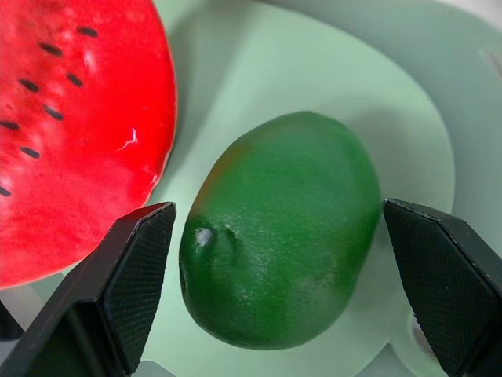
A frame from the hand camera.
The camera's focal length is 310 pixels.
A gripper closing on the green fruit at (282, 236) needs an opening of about 0.051 metres.
